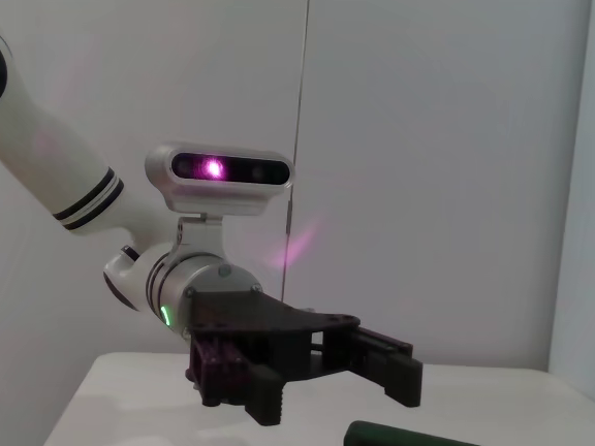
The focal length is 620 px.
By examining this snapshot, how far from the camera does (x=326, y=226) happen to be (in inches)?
30.65

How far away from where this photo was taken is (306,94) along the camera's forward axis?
2.452 ft

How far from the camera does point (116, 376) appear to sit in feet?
2.228

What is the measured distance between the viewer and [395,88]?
2.494ft

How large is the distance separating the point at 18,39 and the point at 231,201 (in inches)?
17.24

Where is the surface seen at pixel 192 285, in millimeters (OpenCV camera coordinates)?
(-66, 39, 396)

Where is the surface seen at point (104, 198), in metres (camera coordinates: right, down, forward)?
(-0.139, -0.018, 0.456)

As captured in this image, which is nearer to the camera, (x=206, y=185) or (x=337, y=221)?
(x=206, y=185)

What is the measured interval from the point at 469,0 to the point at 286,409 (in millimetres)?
519

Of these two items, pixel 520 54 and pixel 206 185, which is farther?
pixel 520 54

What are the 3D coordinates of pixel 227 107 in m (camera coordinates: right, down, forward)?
(-0.082, -0.136, 0.739)

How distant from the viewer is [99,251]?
746 mm

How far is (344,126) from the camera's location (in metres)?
0.760

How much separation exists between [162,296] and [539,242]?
0.572 metres

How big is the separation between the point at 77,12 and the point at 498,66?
49.8 centimetres

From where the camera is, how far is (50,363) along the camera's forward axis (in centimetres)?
75.9

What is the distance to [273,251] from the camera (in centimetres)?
77.5

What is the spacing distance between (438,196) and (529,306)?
0.197 meters

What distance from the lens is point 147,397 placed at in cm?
63.5

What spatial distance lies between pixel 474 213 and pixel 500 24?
0.768 ft

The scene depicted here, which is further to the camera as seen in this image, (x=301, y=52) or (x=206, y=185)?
(x=301, y=52)
